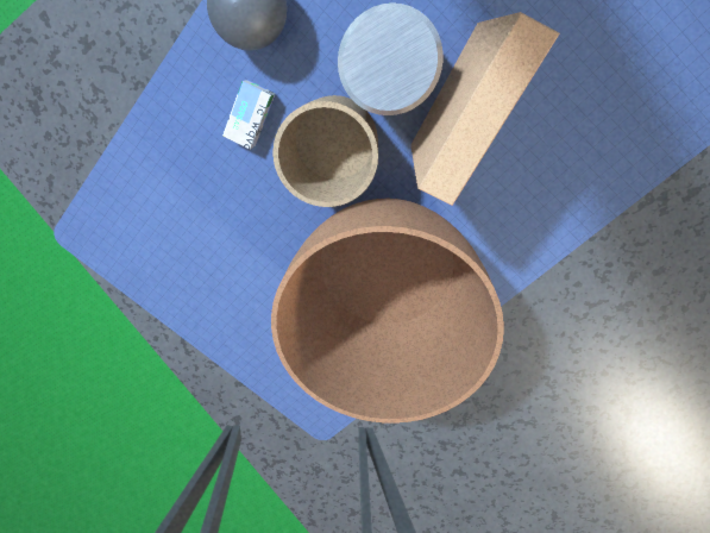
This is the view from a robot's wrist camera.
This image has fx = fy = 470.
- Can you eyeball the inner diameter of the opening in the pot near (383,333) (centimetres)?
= 18
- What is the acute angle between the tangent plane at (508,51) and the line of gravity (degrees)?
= 89
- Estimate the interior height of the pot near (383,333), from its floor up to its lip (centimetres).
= 13
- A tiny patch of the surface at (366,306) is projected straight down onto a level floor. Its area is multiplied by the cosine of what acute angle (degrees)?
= 0
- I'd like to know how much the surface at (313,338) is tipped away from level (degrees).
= 83
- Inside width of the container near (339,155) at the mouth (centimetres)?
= 8
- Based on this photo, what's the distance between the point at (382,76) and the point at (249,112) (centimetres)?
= 16
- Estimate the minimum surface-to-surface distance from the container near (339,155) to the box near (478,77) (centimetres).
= 3
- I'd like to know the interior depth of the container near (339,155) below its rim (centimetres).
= 7
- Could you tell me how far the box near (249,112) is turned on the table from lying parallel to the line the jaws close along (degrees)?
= 65
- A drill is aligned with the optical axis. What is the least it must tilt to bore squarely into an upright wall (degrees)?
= 64
